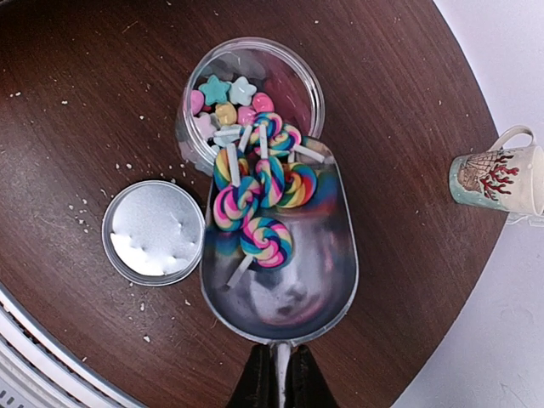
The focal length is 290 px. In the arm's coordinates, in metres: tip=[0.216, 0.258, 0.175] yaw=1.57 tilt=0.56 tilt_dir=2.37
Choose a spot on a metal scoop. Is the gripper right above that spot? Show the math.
Metal scoop: at (282, 308)
Spot straight below the gripper: (204, 262)
Error right in the picture: about 0.004 m
Error up in the picture: about 0.016 m, ignoring height (the point only appears below the landing spot because of the viewpoint)
Picture right, in the arm's axes = (cos(yaw), sin(yaw)) = (cos(1.57), sin(1.57)) = (0.001, 1.000)
Picture up, in the arm's axes = (-sin(yaw), cos(yaw)) = (-1.000, 0.001)
Move = error right * picture right + error up * picture up = 0.004 * (0.001, 1.000) + 0.016 * (-1.000, 0.001) = (-0.016, 0.004) m
New position = tip + move = (0.216, 0.258) + (-0.016, 0.004) = (0.200, 0.262) m
Distance to move = sqrt((-0.016)^2 + 0.004^2) = 0.016 m
Lined up (within 0.02 m)? 0.016 < 0.02, so yes
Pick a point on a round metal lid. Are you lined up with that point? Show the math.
Round metal lid: at (154, 221)
Spot straight below the gripper: (204, 262)
Error right in the picture: about -0.042 m
Error up in the picture: about 0.038 m
Picture right, in the arm's axes = (cos(yaw), sin(yaw)) = (cos(1.57), sin(1.57)) = (0.001, 1.000)
Picture up, in the arm's axes = (-sin(yaw), cos(yaw)) = (-1.000, 0.001)
Move = error right * picture right + error up * picture up = -0.042 * (0.001, 1.000) + 0.038 * (-1.000, 0.001) = (-0.038, -0.042) m
New position = tip + move = (0.216, 0.258) + (-0.038, -0.042) = (0.178, 0.216) m
Distance to move = sqrt((-0.038)^2 + (-0.042)^2) = 0.057 m
Lined up (within 0.02 m)? 0.057 >= 0.02, so no
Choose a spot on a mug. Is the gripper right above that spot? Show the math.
Mug: at (499, 178)
Spot straight below the gripper: (204, 262)
Error right in the picture: about 0.344 m
Error up in the picture: about 0.073 m
Picture right, in the arm's axes = (cos(yaw), sin(yaw)) = (cos(1.57), sin(1.57)) = (0.001, 1.000)
Picture up, in the arm's axes = (-sin(yaw), cos(yaw)) = (-1.000, 0.001)
Move = error right * picture right + error up * picture up = 0.344 * (0.001, 1.000) + 0.073 * (-1.000, 0.001) = (-0.073, 0.344) m
New position = tip + move = (0.216, 0.258) + (-0.073, 0.344) = (0.143, 0.602) m
Distance to move = sqrt((-0.073)^2 + 0.344^2) = 0.352 m
Lined up (within 0.02 m)? 0.352 >= 0.02, so no
